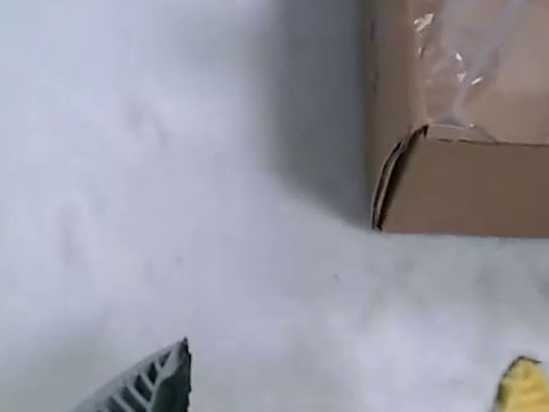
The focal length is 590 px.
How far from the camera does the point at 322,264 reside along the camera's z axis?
0.19 meters

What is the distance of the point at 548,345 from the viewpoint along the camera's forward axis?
0.576ft

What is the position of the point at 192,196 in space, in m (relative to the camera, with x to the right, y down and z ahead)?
(-0.027, -0.003, 0.197)

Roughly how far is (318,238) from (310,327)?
0.099 feet

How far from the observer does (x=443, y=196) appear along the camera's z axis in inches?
6.93

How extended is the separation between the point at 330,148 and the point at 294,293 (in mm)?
56

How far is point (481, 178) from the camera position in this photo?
0.17 meters

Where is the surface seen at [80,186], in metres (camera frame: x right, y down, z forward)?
(-0.066, -0.007, 0.199)

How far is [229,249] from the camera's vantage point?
0.19 meters

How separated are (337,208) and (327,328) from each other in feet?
0.14

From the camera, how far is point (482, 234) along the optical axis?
7.63 inches

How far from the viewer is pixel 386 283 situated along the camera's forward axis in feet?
0.61

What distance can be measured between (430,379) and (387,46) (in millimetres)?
101

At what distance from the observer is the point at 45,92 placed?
0.717 feet

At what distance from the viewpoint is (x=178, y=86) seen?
0.719ft

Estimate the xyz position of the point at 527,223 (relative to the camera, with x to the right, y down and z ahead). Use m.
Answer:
(0.077, 0.005, 0.187)

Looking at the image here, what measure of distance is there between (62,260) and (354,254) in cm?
9.4

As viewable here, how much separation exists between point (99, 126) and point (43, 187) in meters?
0.03
